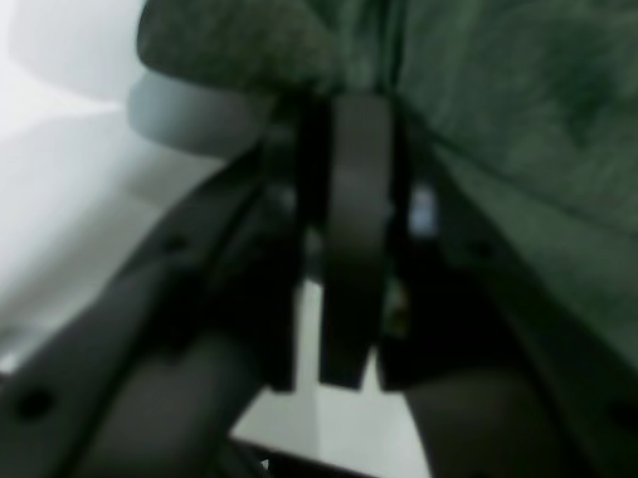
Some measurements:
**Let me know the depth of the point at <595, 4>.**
16.5 cm

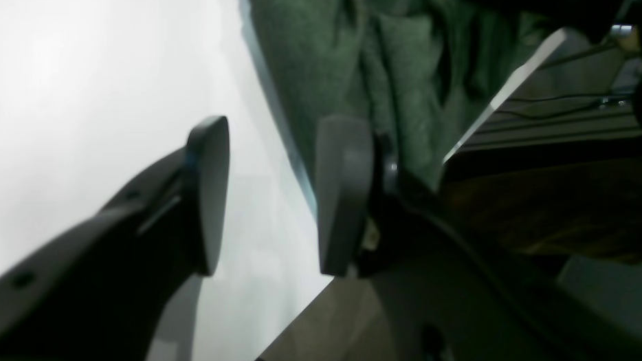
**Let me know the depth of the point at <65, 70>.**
14.1 cm

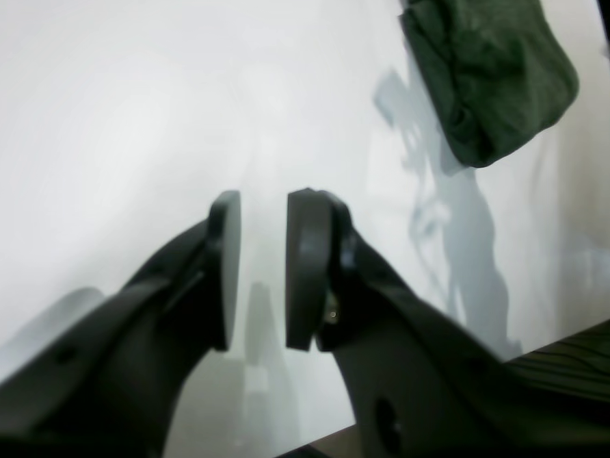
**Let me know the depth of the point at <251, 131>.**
23.1 cm

